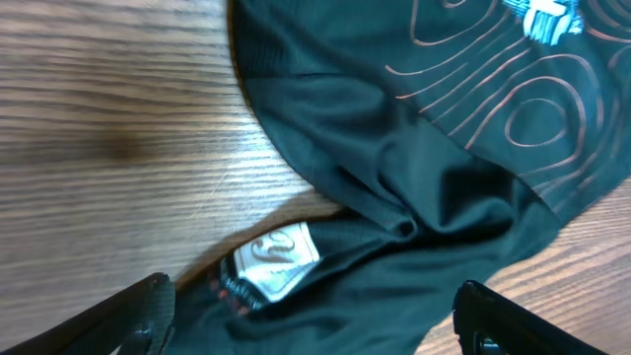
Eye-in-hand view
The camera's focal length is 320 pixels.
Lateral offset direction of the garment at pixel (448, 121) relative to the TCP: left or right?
right
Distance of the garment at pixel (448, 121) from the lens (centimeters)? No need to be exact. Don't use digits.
seventeen centimetres
